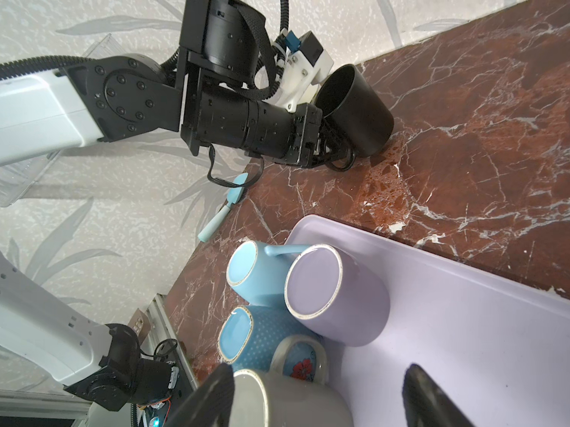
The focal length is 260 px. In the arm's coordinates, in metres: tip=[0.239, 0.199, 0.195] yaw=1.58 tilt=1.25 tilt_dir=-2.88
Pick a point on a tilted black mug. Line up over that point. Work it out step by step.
Tilted black mug: at (355, 108)
Where the gripper would land: (451, 418)
Offset right in the picture ≈ 0.011 m (as if seen from straight overhead; perspective puts the point's pixel left of the landing spot)
Offset up in the picture ≈ 0.302 m
Picture right, in the arm's axes = (cos(yaw), sin(yaw)) = (cos(1.58), sin(1.58)) = (-0.009, 1.000)
Picture up, in the arm's axes = (-sin(yaw), cos(yaw)) = (-1.000, -0.009)
Move = offset right * picture right + offset up * picture up = 0.011 * (-0.009, 1.000) + 0.302 * (-1.000, -0.009) = (-0.302, 0.008) m
Goal = tip + move = (0.239, 0.199) + (-0.302, 0.008) = (-0.063, 0.207) m
Length of the move = sqrt((-0.302)^2 + 0.008^2) = 0.302 m
Lined up already (within 0.02 m)? 0.302 >= 0.02, so no
